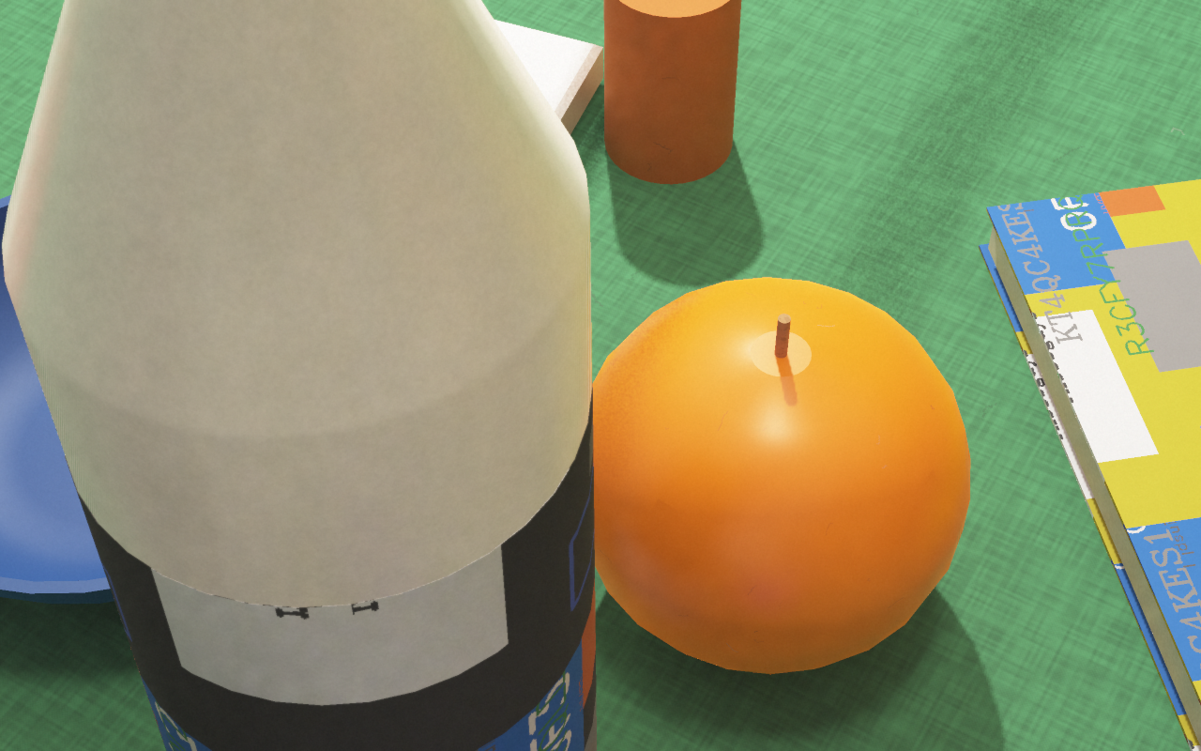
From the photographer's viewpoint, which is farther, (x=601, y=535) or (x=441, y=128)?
(x=601, y=535)

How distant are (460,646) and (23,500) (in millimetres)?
211

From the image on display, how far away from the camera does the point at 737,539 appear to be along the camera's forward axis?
1.219 ft

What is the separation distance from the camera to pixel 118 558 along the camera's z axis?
26.8 centimetres

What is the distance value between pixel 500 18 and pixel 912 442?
0.241 metres

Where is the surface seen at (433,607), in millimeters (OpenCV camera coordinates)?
(-23, 31, 263)

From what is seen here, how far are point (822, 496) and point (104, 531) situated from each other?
0.499 feet

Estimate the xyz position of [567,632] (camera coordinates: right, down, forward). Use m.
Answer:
(-0.005, 0.039, 0.299)

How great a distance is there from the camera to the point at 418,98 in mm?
220

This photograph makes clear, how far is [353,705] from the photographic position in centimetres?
27.6

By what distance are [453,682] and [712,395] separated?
11.5 centimetres

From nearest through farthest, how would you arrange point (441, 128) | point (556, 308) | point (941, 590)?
point (441, 128) → point (556, 308) → point (941, 590)

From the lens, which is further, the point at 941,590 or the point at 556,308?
the point at 941,590

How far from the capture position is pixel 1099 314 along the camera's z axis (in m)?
0.472

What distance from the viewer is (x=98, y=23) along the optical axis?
8.43 inches

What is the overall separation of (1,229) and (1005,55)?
280 millimetres

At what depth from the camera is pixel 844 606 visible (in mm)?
379

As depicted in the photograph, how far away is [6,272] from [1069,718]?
0.260 meters

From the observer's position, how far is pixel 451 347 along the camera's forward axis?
23.1cm

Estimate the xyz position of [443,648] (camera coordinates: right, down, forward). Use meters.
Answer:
(-0.022, 0.038, 0.272)

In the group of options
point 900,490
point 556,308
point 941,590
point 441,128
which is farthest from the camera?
point 941,590

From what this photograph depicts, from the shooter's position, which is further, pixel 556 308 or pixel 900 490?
pixel 900 490

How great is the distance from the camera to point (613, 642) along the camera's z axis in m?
0.429
